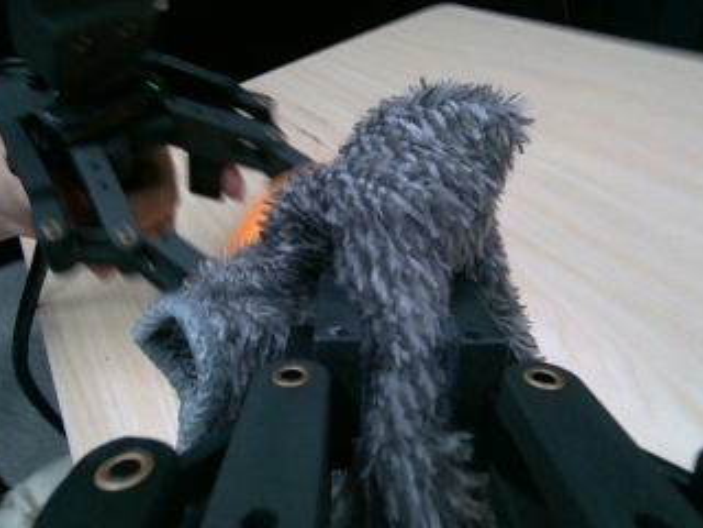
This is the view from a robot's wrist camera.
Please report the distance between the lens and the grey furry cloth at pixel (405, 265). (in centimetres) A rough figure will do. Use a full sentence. The grey furry cloth at pixel (405, 265) lies at roughly 8 cm from the camera.
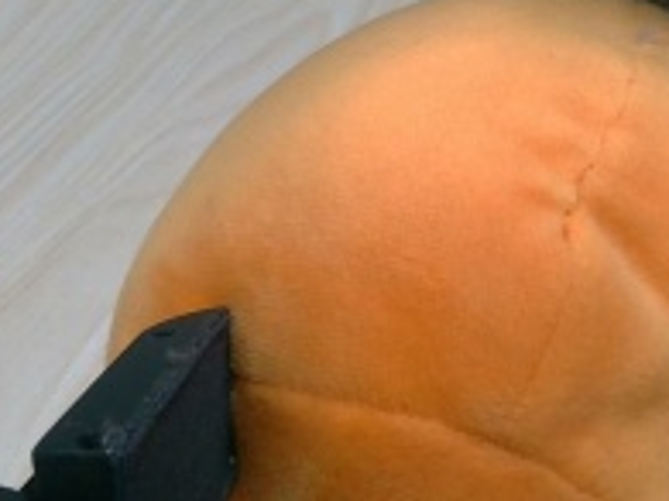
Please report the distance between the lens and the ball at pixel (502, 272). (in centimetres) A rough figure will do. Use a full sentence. The ball at pixel (502, 272) lies at roughly 9 cm from the camera.
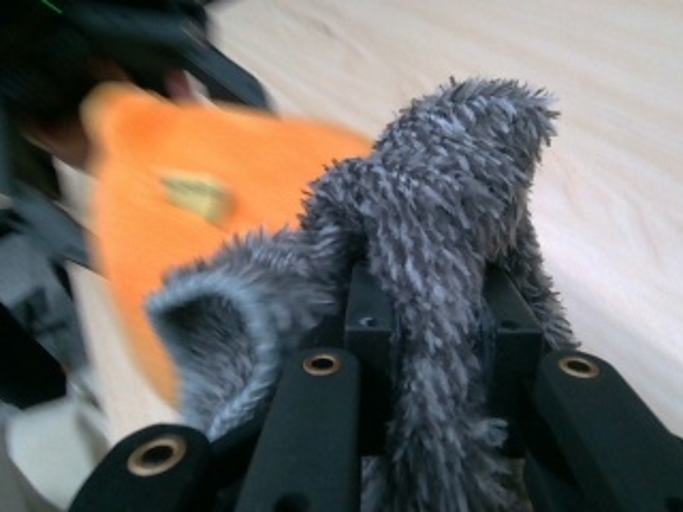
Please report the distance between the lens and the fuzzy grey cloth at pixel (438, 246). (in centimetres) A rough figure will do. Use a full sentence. The fuzzy grey cloth at pixel (438, 246) lies at roughly 8 cm from the camera.
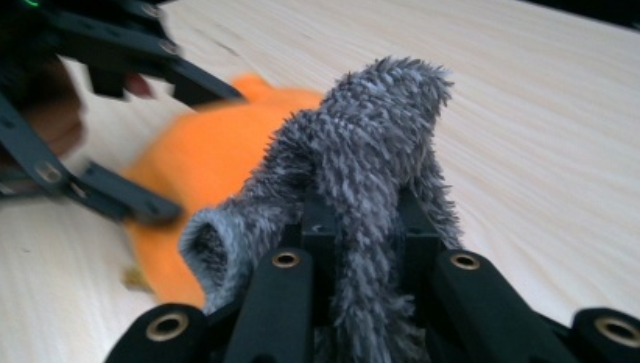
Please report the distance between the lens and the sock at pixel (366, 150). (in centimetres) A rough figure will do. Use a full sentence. The sock at pixel (366, 150) lies at roughly 8 cm from the camera.
